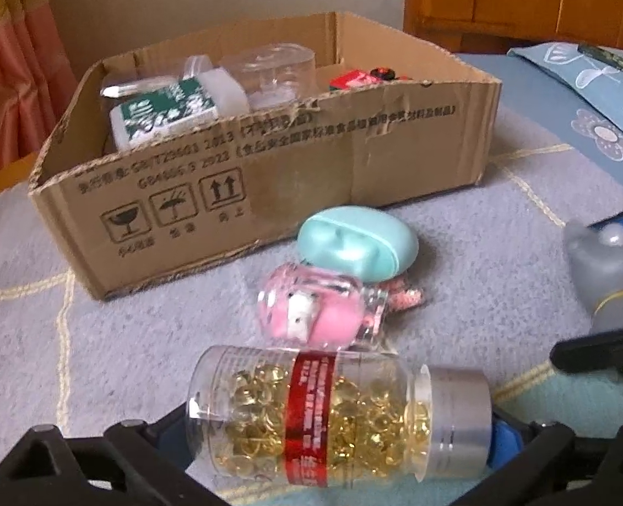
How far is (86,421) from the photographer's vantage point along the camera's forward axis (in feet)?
0.45

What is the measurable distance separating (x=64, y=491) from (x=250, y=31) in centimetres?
37.9

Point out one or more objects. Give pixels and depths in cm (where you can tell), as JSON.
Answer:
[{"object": "open cardboard box", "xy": [290, 168], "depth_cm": 17.6}, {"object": "blue pillow", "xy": [621, 96], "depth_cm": 50.2}, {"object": "green-labelled white bottle", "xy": [169, 108], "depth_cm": 21.4}, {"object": "clear jar", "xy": [274, 69]}, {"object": "teal oval case", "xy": [357, 251], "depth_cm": 16.6}]

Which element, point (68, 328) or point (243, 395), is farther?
point (68, 328)

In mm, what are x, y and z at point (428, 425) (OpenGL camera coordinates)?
(30, -45, -95)

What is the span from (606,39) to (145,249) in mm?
1195

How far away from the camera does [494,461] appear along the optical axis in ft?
0.31

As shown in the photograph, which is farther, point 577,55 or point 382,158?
point 577,55

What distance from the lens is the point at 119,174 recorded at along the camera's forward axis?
5.65 inches

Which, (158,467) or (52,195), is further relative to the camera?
(52,195)

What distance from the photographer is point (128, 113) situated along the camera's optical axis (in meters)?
0.21

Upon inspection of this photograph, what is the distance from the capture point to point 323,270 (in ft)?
0.53

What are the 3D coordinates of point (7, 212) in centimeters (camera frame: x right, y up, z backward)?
(-24.0, 3.9, -25.3)

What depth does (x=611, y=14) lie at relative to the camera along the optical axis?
0.71 m

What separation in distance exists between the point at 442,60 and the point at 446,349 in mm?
182

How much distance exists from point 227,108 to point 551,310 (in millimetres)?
197

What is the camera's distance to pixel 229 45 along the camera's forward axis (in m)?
0.34

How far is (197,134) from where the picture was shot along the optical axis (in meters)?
0.15
